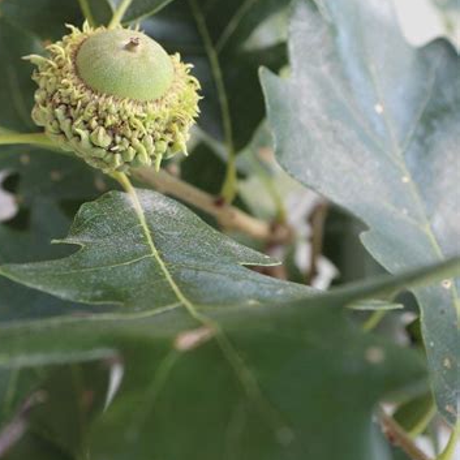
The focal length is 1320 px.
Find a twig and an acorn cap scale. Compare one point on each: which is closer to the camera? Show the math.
Twig: at (206, 203), depth ≈ 26.4 cm
Acorn cap scale: at (115, 98), depth ≈ 21.5 cm
Depths: 21.5 < 26.4
Closer: acorn cap scale
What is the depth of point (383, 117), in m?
0.25
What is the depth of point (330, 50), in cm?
24.5
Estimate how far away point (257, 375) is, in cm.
16.8
